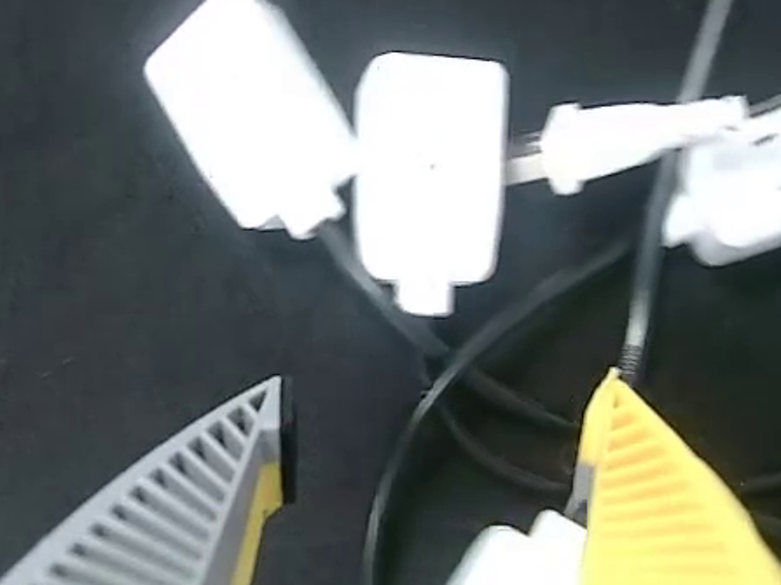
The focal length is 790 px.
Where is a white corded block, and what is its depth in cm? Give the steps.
Location: (257, 119)
Edges: (192, 12), (321, 223)
Size in pixels = sqrt((321 - 192)**2 + (223 - 12)**2) = 247 px
Physical size ~ 5.5 cm
Depth = focal length * physical size / size in pixels = 790 * 5.5 / 247 = 17.6 cm
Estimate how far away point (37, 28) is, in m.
0.200
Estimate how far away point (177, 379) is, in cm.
18.1
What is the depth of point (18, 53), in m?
0.199
